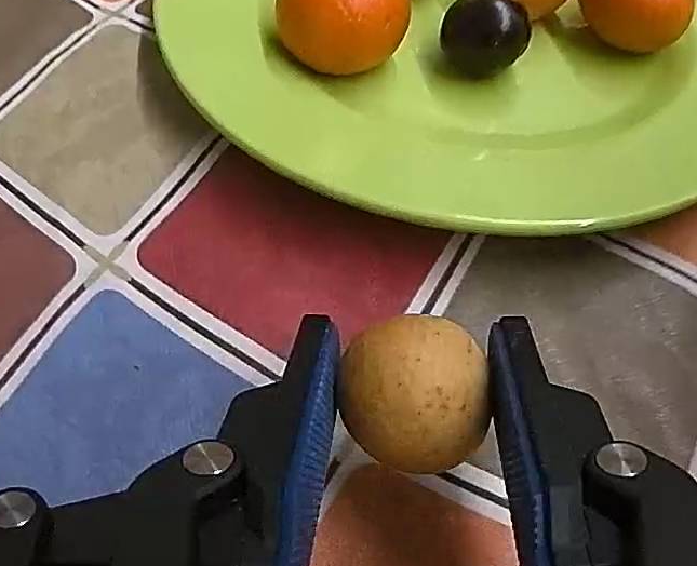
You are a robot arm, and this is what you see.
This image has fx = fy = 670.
distance from camera to the round tan fruit at (x=416, y=390)?
A: 1.2 inches
B: 2.3 inches
C: 4.2 inches
D: 7.7 inches
=> C
Any idea how far the dark plum at (x=482, y=35) is from the round tan fruit at (x=416, y=390)?
A: 9.3 inches
B: 3.3 inches
C: 6.6 inches
D: 4.7 inches
=> D
distance from camera to the green plate at (x=530, y=177)?
A: 13.8 inches
B: 6.3 inches
=> B
how far apart the green plate at (x=530, y=177) and the surface at (x=5, y=425)
A: 2.9 inches
B: 5.6 inches
=> B
